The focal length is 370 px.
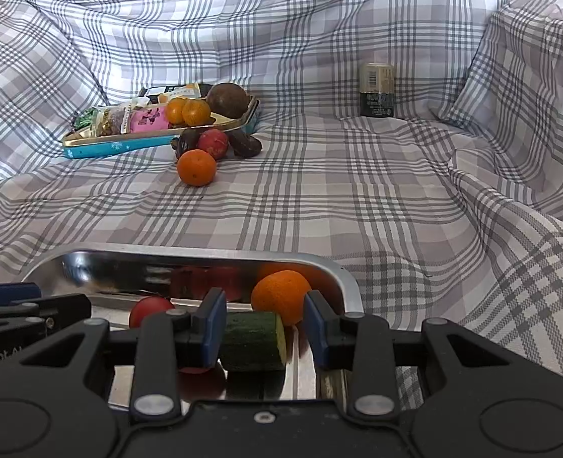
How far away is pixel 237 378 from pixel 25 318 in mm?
135

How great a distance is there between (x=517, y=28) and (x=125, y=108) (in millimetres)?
563

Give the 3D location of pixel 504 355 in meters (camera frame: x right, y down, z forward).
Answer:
(0.049, 0.028, 0.069)

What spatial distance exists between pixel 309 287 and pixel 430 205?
0.536 ft

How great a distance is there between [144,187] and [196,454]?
395 mm

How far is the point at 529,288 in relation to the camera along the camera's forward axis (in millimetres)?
140

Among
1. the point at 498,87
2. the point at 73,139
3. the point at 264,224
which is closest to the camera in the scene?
the point at 264,224

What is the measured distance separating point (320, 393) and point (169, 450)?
178 mm

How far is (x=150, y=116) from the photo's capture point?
517mm

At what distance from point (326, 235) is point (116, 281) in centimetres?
17.6

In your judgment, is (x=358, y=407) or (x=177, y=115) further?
(x=177, y=115)

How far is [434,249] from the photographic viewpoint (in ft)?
0.937

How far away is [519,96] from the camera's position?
393 mm

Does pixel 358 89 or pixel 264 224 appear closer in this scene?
pixel 264 224

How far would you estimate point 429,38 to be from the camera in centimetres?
51.6

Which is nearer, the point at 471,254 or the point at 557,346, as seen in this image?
the point at 557,346

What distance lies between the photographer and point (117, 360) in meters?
0.083

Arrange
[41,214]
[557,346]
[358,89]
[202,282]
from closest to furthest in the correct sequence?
1. [557,346]
2. [202,282]
3. [41,214]
4. [358,89]

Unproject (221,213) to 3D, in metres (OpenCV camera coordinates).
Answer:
(-0.056, -0.014, 0.349)

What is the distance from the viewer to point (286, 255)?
274 mm

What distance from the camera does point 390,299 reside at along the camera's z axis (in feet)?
0.826

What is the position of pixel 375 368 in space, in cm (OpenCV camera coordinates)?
(1.9, 2.8, 7.0)

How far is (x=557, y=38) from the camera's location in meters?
0.265
